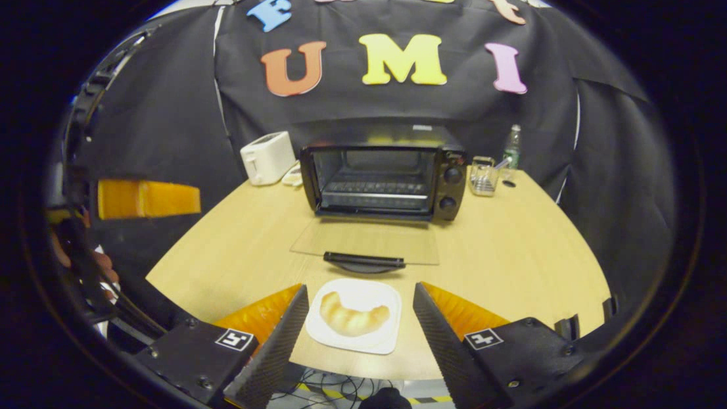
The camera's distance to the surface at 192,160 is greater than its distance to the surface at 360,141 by 34 cm.
